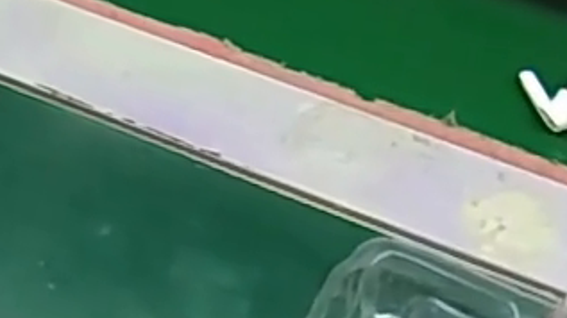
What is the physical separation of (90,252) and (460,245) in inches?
4.76

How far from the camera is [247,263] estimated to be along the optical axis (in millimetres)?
326

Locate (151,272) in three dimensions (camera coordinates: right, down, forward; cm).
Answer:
(-4.2, 3.6, 32.4)

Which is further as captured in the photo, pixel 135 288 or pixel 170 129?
pixel 170 129

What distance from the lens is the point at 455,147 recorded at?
35.4cm

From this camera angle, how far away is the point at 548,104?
369mm

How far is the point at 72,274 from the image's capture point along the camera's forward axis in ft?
1.062

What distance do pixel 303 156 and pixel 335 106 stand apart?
25 millimetres

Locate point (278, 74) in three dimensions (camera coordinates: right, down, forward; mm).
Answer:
(-2, -31, 370)

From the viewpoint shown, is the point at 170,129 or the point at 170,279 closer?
the point at 170,279

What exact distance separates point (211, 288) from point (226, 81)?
8.2cm

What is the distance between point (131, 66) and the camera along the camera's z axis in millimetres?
368

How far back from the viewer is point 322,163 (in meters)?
0.347

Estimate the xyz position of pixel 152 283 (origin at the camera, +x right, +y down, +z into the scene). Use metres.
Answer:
(-0.042, 0.040, 0.322)

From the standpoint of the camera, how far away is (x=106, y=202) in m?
0.336

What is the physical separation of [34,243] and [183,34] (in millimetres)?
98

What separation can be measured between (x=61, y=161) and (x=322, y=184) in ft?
0.293

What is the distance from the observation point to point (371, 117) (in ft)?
1.183

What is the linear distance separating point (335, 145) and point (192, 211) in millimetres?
55

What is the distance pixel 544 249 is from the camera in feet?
1.094
